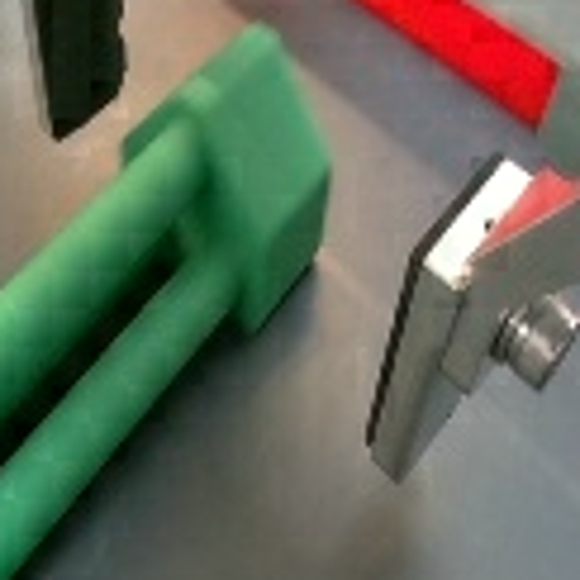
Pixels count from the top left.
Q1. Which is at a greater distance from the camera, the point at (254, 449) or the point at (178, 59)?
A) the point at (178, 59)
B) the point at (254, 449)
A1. A

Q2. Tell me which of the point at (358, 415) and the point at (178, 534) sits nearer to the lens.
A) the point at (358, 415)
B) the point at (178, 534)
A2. B

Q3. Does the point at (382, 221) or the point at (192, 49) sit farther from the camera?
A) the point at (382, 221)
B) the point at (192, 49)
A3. B

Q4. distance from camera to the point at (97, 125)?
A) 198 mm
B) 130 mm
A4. A

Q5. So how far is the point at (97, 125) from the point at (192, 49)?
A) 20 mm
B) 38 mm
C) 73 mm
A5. B

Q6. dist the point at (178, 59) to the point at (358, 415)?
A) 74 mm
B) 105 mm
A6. B

